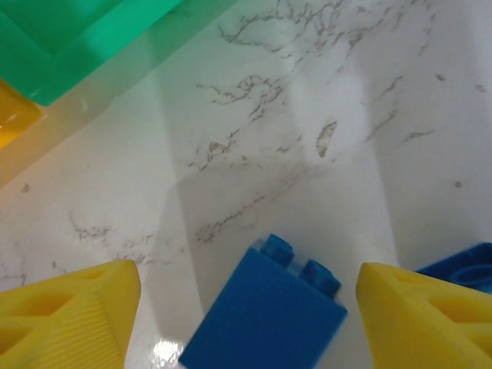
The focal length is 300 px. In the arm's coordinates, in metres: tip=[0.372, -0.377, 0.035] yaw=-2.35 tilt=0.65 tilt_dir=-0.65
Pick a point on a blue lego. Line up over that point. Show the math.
Blue lego: pixel (265, 315)
Going straight down, the gripper lands at: (248, 277)
Gap right in the picture ≈ 0.006 m
Gap up in the picture ≈ -0.008 m
Picture right, in the arm's axes = (cos(yaw), sin(yaw)) = (cos(-2.35), sin(-2.35)) = (-0.703, -0.711)
Picture up, in the arm's axes = (-sin(yaw), cos(yaw)) = (0.711, -0.703)
Move = gap right × picture right + gap up × picture up = 0.006 × (-0.703, -0.711) + (-0.008) × (0.711, -0.703) = (-0.010, 0.001) m
Goal = tip + move = (0.372, -0.377) + (-0.010, 0.001) = (0.362, -0.376) m
Distance to move = √((-0.010)² + 0.001²) = 0.010 m
Already lined up (within 0.02 m)? 0.010 < 0.02, so yes
